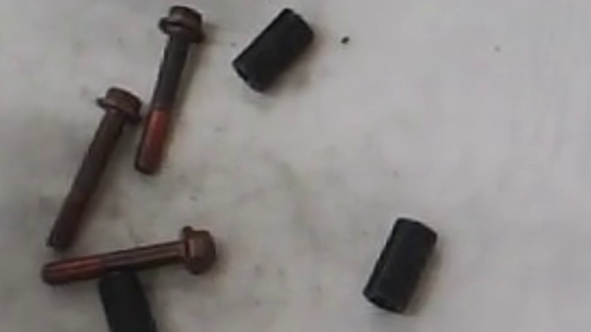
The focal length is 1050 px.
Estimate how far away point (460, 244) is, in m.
0.41
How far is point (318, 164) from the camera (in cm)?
43.6
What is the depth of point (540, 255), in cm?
40.6
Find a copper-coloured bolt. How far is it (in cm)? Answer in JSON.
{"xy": [193, 251], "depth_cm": 41.9}
